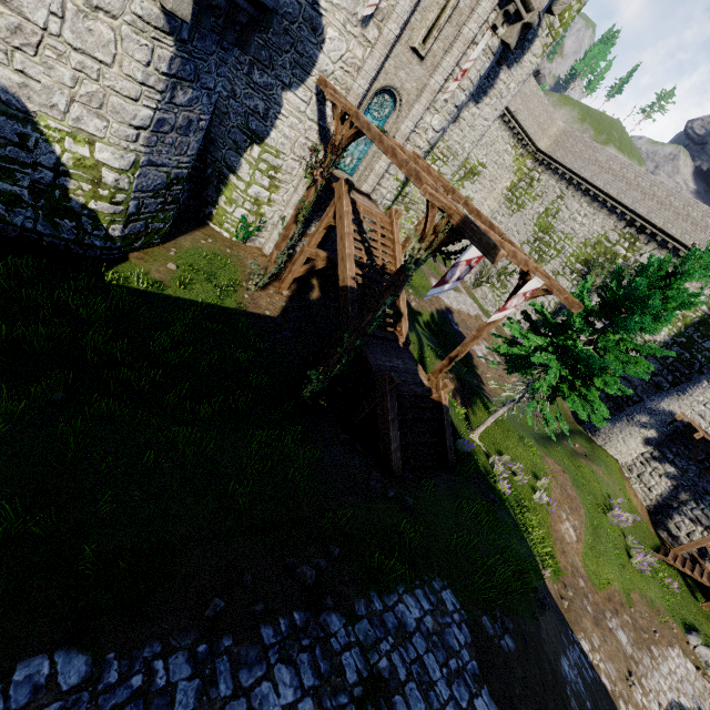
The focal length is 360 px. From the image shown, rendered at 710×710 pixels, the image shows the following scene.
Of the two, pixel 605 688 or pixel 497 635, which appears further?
pixel 605 688

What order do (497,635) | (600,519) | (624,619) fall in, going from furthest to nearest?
(600,519) → (624,619) → (497,635)

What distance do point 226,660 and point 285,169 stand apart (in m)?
16.6

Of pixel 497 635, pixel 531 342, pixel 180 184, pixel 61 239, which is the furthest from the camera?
pixel 531 342

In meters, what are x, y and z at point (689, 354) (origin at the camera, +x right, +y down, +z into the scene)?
(24.31, -0.04, 25.80)

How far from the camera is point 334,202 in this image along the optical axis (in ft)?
47.1

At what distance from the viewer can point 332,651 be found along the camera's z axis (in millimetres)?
5012

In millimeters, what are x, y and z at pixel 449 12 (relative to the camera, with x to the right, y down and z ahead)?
(3613, -13037, 13523)

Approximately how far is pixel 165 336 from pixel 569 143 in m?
38.9

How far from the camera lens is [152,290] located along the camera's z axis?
11945 millimetres

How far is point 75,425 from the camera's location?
24.5 ft

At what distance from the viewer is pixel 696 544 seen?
21047 millimetres

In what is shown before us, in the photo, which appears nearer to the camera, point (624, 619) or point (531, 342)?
point (531, 342)

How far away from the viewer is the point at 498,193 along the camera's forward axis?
124ft

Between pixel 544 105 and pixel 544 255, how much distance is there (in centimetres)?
1292

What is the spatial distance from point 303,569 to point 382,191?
1772 cm

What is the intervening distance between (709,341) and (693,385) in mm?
4420

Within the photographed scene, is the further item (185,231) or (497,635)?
(185,231)

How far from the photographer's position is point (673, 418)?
77.8 ft

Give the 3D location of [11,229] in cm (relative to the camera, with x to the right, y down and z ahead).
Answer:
(-965, -354, 998)

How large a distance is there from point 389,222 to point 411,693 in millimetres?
15484

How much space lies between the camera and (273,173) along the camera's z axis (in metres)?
15.7

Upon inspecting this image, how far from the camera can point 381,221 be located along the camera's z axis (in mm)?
15734
